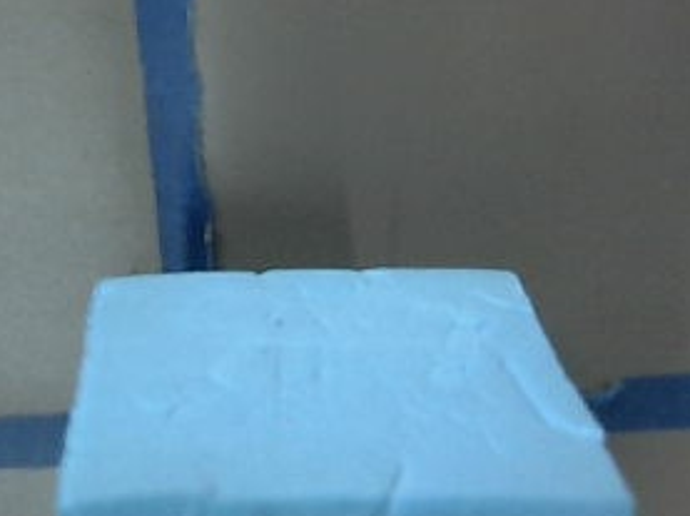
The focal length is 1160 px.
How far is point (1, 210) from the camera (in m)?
0.198
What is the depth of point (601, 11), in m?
0.184
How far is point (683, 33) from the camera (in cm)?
18.3
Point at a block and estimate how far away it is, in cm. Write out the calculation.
Location: (345, 502)
Endpoints: (58, 501), (628, 501)
Apparent span = 628 - 58 = 570 px
Real span: about 5.6 cm
Distance = focal length * real span / apparent span = 1160 * 5.6 / 570 = 11.4 cm
